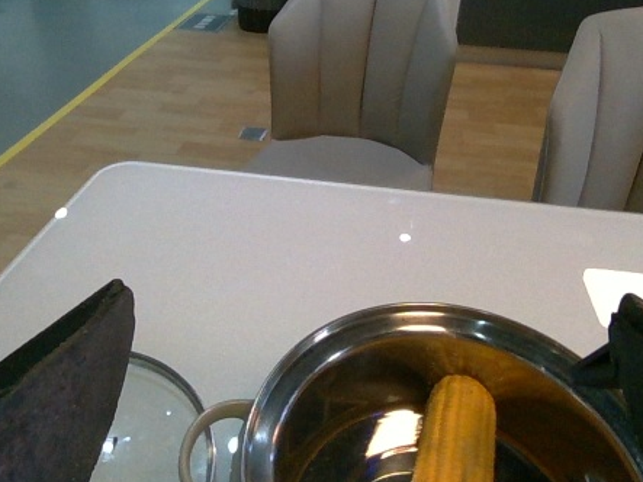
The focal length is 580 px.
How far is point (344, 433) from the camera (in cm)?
39.9
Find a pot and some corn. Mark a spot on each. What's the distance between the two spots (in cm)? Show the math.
Pot: at (289, 410), depth ≈ 34.3 cm
Corn: at (450, 452), depth ≈ 34.1 cm
Gap in the image plane ≈ 9.8 cm
Depth gap = 34.3 - 34.1 = 0.2 cm
Straight-line distance = √(gap in the image plane² + depth gap²) = √(9.8² + 0.2²) = 9.8 cm
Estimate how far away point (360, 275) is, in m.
0.66
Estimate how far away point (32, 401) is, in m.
0.07
